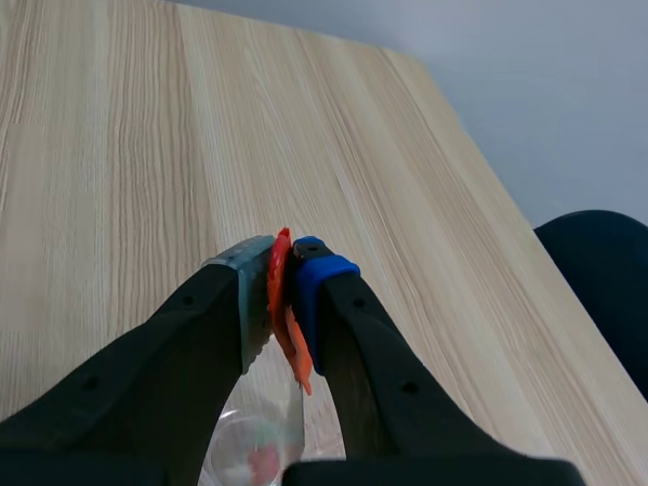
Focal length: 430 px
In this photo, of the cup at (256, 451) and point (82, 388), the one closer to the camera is point (82, 388).
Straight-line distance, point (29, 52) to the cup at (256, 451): 0.417 metres.
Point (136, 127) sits 0.393 metres from the camera.
